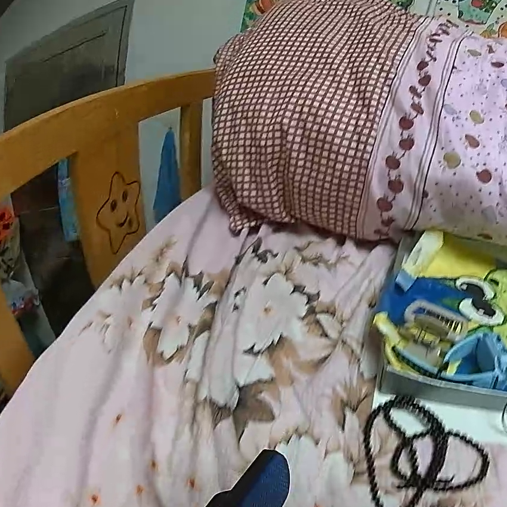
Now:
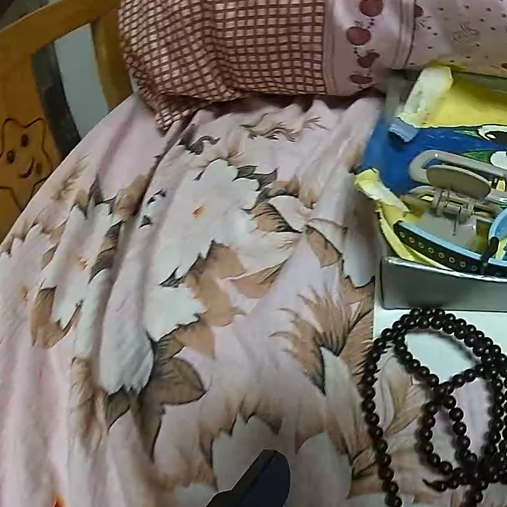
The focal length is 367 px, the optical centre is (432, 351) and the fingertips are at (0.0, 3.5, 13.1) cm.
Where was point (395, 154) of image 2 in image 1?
[397, 298]
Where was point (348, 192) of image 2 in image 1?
[367, 321]
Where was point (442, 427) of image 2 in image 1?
[404, 458]
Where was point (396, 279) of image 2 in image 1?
[389, 378]
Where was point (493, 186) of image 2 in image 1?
[453, 329]
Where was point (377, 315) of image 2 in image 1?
[376, 396]
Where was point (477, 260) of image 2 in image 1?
[434, 373]
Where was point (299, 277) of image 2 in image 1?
[335, 368]
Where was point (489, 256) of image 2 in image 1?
[442, 371]
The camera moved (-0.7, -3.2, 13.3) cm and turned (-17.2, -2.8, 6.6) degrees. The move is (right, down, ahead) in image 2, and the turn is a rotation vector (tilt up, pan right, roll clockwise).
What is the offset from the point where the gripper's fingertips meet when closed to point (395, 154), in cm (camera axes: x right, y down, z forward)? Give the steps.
Match in image 1: (397, 298)
Lens distortion: too large to triangulate
Depth by eye ≈ 22.2 cm
Right of the camera ≈ -2.6 cm
Down from the camera ≈ -13.3 cm
Offset = (right, down, depth) − fingertips = (-2.6, -13.3, 22.2) − (0.0, 3.5, 13.1) = (-2.6, -16.8, 9.1) cm
Is that point where the fingertips would close? no
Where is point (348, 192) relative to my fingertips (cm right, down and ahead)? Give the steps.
Match in image 1: (367, 321)
Lens distortion: too large to triangulate
Depth by eye ≈ 19.5 cm
Right of the camera ≈ -4.9 cm
Down from the camera ≈ -9.2 cm
Offset = (right, down, depth) − fingertips = (-4.9, -9.2, 19.5) − (0.0, 3.5, 13.1) = (-4.9, -12.7, 6.4) cm
Is that point where the fingertips would close? no
